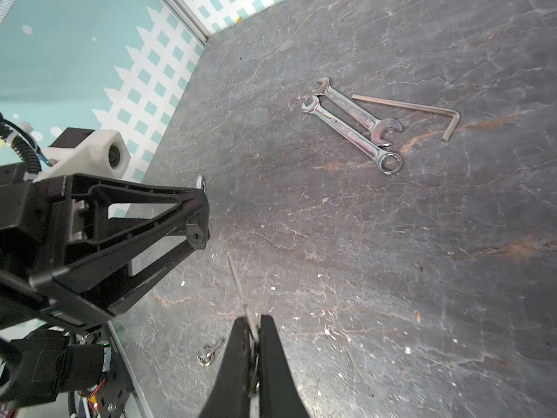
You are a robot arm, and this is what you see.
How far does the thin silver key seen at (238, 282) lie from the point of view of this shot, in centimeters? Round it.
around 29 centimeters
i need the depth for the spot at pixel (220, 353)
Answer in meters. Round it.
around 0.28 meters
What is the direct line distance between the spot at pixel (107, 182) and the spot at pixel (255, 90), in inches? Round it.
around 14 inches
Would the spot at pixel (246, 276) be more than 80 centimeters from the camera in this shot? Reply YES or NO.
NO
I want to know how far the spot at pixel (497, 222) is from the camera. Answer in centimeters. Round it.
around 19 centimeters
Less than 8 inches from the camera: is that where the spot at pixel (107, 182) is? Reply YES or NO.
YES
